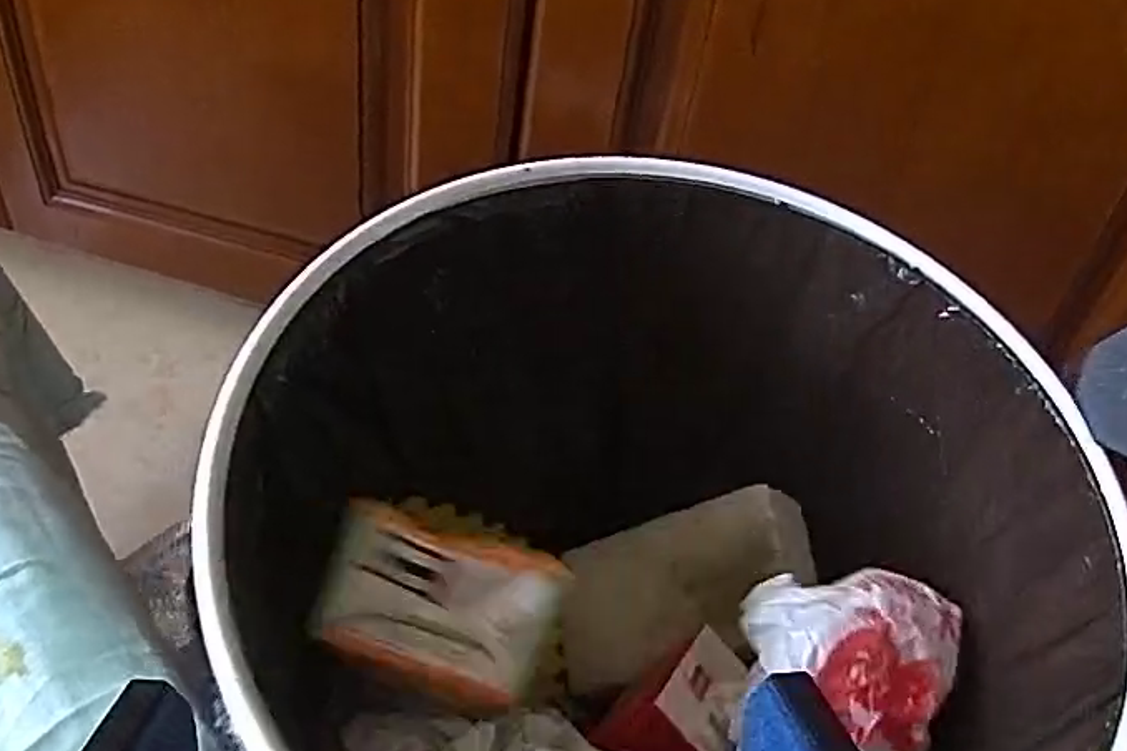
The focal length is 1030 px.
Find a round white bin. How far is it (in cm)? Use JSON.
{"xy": [241, 665], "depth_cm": 16.4}
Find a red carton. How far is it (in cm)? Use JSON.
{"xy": [675, 710], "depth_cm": 24.2}
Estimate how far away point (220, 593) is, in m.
0.171
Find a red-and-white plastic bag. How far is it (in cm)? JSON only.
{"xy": [866, 658], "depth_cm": 22.9}
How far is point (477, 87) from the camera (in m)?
0.591
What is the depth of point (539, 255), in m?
0.259
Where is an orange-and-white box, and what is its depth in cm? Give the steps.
Pixel: (446, 612)
Edge pixels: (327, 562), (560, 652)
Size in pixels = √((560 - 327)² + (652 - 562)²) = 250 px
Real size ≈ 5.5 cm
Distance = focal length · real size / size in pixels = 1030 · 5.5 / 250 = 22.7 cm
